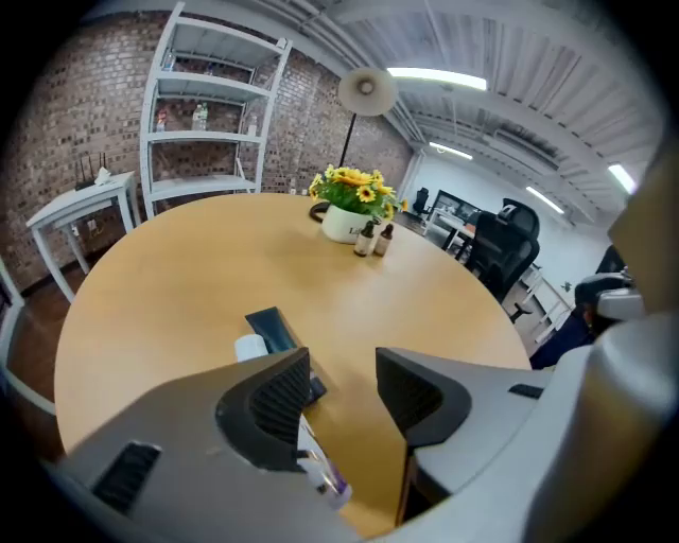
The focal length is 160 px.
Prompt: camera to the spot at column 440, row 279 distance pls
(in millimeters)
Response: 388 millimeters.

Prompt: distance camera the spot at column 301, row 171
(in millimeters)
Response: 2288 millimeters.

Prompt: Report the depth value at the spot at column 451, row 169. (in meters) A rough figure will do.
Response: 4.12 meters.

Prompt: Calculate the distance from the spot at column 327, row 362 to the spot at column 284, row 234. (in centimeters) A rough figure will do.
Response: 29 centimeters.

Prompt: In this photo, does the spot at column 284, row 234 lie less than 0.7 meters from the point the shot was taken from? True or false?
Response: True.

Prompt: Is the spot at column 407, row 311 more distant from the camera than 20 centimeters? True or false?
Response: True.

